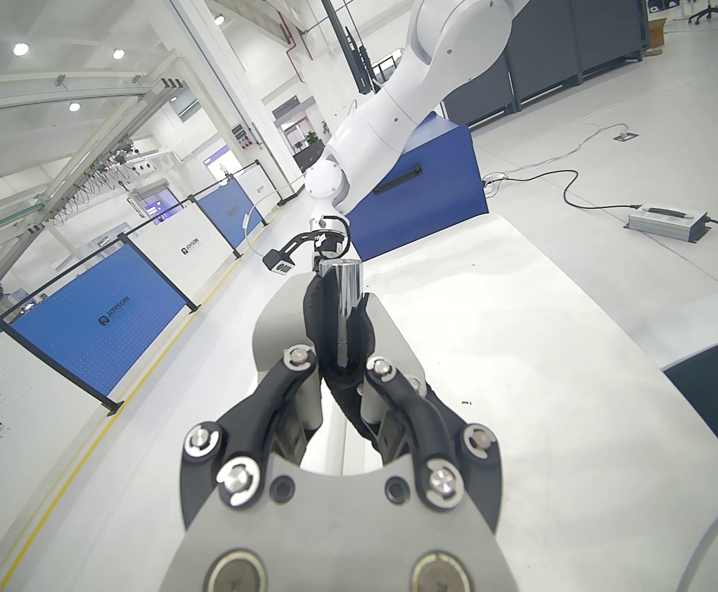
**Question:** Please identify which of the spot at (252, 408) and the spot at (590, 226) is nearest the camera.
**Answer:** spot at (252, 408)

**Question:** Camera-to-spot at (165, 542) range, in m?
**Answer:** 1.08

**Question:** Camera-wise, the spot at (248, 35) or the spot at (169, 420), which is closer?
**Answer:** spot at (169, 420)

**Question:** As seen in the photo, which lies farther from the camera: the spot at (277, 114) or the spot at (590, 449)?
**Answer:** spot at (277, 114)

